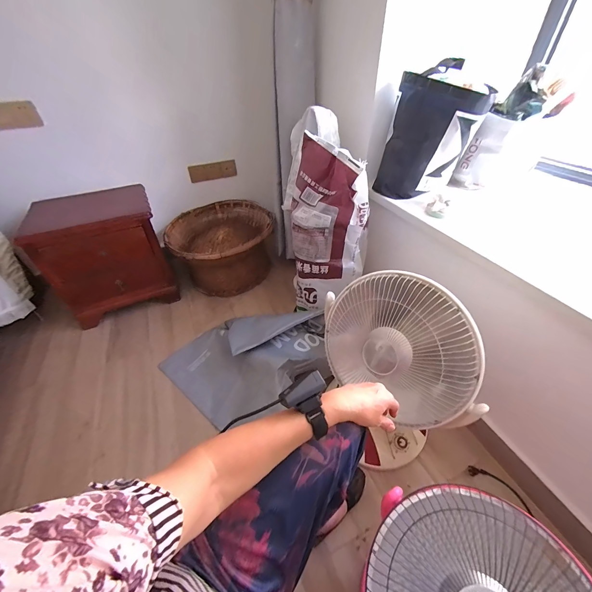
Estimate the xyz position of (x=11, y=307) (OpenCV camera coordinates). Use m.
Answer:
(-1.063, 0.042, 1.045)

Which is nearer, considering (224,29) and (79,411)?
(79,411)

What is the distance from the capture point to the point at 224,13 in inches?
46.52

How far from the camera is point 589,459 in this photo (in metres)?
0.602

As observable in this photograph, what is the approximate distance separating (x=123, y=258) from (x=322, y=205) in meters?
0.875

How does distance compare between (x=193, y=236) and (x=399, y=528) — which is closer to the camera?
(x=399, y=528)

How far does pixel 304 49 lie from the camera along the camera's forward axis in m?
1.041

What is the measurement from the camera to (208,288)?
1368 millimetres

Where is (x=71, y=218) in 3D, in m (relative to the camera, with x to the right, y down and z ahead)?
(-0.897, -0.311, 1.121)

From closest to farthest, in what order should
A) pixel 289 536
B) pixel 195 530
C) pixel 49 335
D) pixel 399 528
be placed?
pixel 195 530 → pixel 289 536 → pixel 399 528 → pixel 49 335

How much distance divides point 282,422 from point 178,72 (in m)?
1.528

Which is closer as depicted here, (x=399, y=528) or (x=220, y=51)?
(x=399, y=528)

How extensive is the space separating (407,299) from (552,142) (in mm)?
923

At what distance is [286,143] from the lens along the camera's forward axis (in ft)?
4.139

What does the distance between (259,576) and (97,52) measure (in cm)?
151.4

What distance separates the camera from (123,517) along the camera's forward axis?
8.52 inches

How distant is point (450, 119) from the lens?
2.556 feet

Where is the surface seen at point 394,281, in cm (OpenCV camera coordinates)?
(23.8, -3.4, 67.3)

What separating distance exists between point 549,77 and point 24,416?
189.5 centimetres

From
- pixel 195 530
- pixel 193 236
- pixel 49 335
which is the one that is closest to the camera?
pixel 195 530

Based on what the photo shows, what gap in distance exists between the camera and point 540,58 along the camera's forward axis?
999 millimetres

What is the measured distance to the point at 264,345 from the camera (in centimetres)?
102.5

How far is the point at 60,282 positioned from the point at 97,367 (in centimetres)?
36.4
